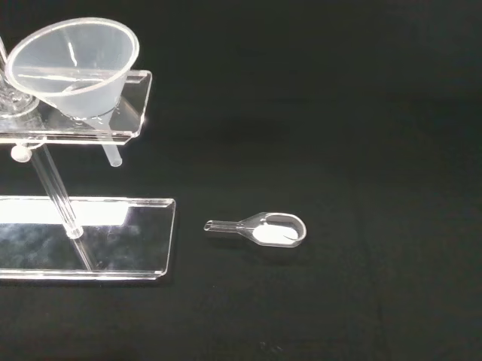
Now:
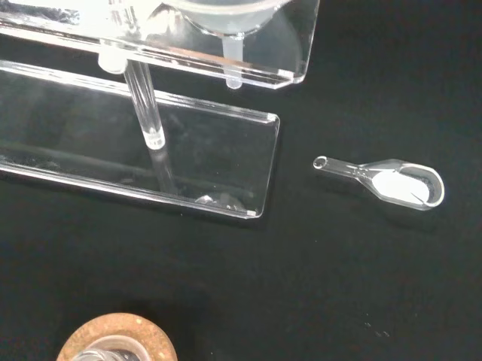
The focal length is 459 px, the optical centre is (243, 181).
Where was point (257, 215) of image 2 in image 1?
[162, 273]
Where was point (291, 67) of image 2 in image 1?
[130, 129]
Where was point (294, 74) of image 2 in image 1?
[132, 132]
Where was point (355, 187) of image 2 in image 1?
[240, 242]
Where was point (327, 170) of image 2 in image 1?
[215, 230]
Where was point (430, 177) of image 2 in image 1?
[293, 221]
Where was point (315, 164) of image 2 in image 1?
[205, 227]
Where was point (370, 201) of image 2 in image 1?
[253, 249]
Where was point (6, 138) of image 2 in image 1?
out of view
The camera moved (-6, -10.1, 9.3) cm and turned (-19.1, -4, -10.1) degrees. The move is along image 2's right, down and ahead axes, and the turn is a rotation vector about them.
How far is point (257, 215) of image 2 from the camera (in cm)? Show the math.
Same point in image 1: (162, 273)
Lens distortion: small
Without the rotation = (162, 273) rotated by (19.1, 4, 10.1) degrees = (194, 106)
Parallax in y = 106 − 215 = -109 px
Pixels from centre = 106 − 181 = -75 px
Depth = (focal length × move down − pixels from centre × move ahead) ÷ parallax = (459 × (-10.1) − (-75) × 9.3) ÷ (-109) = (-4635.9 − (-697.5)) ÷ (-109) = -3938.4 ÷ (-109) = 36.1 cm
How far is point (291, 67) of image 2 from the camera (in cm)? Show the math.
Same point in image 1: (130, 129)
Lens distortion: small
Without the rotation = (130, 129) rotated by (19.1, 4, 10.1) degrees = (180, -55)
Parallax in y = -55 − 67 = -122 px
Pixels from centre = -55 − 181 = -236 px
Depth = (focal length × move down − pixels from centre × move ahead) ÷ parallax = (459 × (-10.1) − (-236) × 9.3) ÷ (-122) = (-4635.9 − (-2194.8)) ÷ (-122) = -2441.1 ÷ (-122) = 20.0 cm
